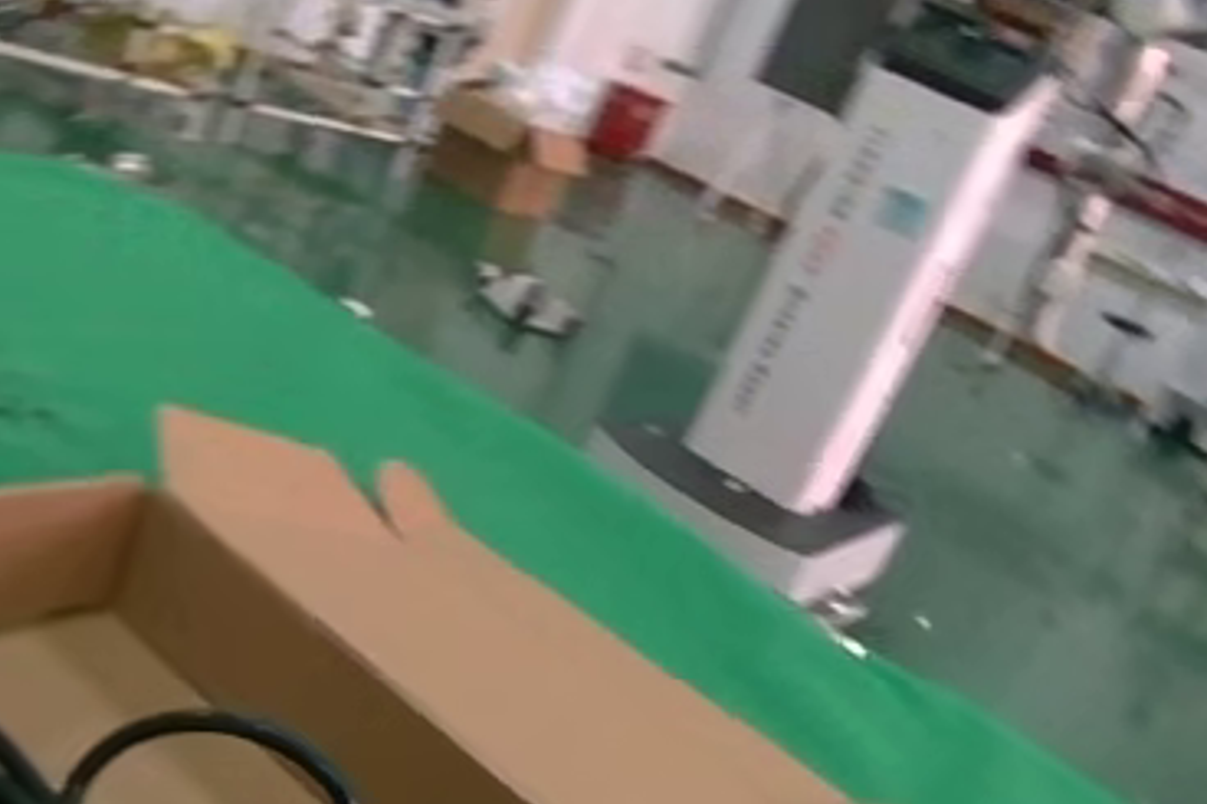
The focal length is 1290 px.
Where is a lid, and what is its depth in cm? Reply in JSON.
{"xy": [680, 795], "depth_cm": 46.4}
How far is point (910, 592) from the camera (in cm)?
332.5
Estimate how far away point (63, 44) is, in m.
4.863
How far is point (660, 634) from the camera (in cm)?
64.1
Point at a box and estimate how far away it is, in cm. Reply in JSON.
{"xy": [506, 162], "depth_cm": 572.6}
